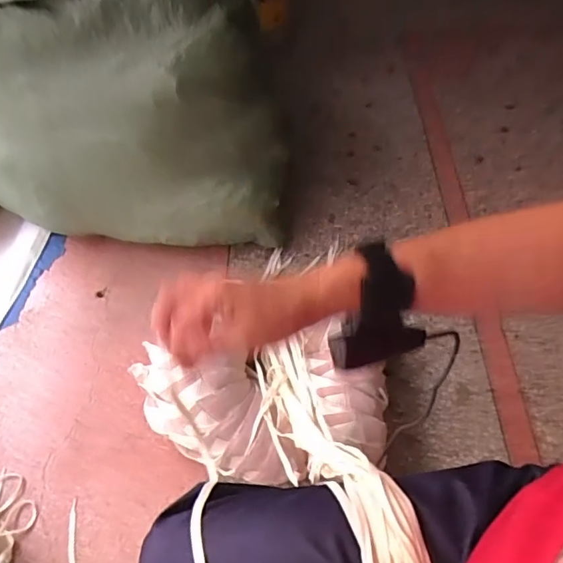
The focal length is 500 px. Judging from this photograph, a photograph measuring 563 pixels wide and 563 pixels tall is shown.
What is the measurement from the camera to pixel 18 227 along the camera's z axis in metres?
1.223

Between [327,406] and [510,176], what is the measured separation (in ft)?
2.992

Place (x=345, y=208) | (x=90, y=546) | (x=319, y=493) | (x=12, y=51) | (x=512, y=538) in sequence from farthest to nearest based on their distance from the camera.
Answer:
(x=345, y=208) > (x=12, y=51) > (x=90, y=546) > (x=319, y=493) > (x=512, y=538)

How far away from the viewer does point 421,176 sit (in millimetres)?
1364

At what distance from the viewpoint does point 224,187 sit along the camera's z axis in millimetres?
1039

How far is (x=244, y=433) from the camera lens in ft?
2.576

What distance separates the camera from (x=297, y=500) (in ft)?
1.430

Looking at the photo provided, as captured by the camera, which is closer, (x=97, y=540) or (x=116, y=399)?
(x=97, y=540)

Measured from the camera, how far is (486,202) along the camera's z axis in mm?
1323

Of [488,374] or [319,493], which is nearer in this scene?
[319,493]

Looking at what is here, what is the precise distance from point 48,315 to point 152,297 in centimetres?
23.5

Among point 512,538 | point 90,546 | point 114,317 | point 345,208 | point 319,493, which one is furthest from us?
point 345,208

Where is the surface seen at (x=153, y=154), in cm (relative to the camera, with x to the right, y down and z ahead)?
(-25.5, -25.2, 99.7)

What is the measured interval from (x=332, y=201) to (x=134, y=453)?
783 mm

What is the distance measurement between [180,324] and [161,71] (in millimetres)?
741

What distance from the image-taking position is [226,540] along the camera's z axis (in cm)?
39.6

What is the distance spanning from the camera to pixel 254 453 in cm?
77.8

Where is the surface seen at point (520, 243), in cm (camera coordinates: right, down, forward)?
(16.1, -2.5, 33.9)

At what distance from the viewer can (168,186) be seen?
1.026 meters

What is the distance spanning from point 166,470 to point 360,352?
62.0 centimetres

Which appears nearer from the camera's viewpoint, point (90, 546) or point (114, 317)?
point (90, 546)

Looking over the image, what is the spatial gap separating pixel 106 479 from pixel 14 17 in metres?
0.822

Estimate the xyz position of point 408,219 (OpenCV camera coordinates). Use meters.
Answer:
(0.318, -0.154, 1.262)
